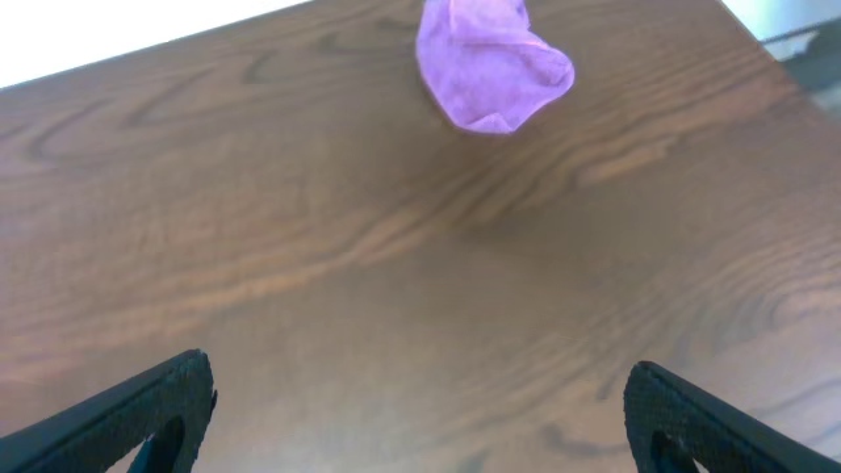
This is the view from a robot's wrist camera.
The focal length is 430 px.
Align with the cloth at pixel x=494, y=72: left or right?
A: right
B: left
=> A
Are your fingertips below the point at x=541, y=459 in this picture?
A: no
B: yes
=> A
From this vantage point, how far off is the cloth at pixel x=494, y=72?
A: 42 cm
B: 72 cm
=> A
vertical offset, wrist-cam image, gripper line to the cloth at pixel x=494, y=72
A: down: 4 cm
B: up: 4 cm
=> B
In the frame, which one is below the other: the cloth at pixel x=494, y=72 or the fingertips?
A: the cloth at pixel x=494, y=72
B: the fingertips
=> B
